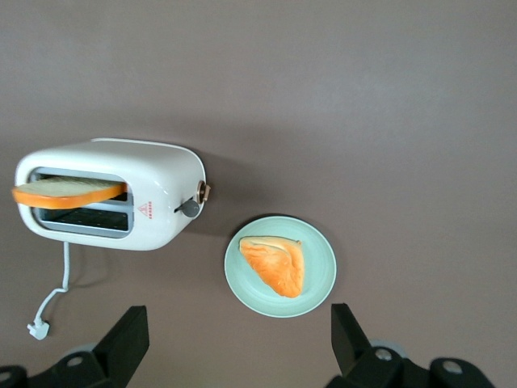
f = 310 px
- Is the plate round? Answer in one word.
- Yes
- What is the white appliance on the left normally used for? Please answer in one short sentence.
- It is used for toasting slices of bread.
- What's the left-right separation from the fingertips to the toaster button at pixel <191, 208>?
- 8.9 centimeters to the left
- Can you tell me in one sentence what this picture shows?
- A white toy-like toaster with a slice of bread in it sits beside a pale green plate holding a piece of bread or pastry, with dark gripper fingers at the bottom edge.
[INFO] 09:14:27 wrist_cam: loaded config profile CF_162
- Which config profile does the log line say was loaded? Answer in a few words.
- CF_162
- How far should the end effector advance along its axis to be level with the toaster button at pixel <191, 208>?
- approx. 27.3 centimeters
